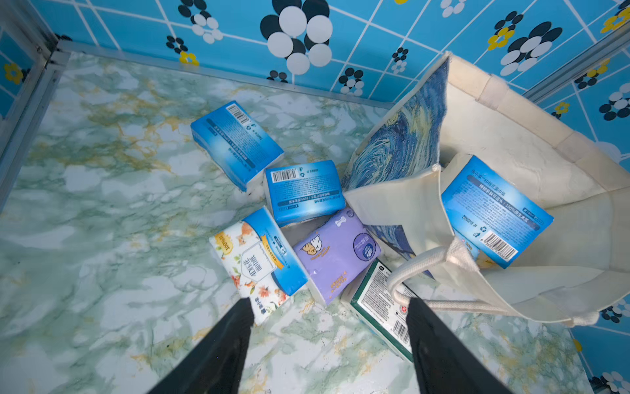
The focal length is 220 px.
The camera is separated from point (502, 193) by 0.294 m.
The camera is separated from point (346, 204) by 0.421 m.
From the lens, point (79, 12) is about 0.390 m away.
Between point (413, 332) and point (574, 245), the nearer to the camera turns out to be point (413, 332).
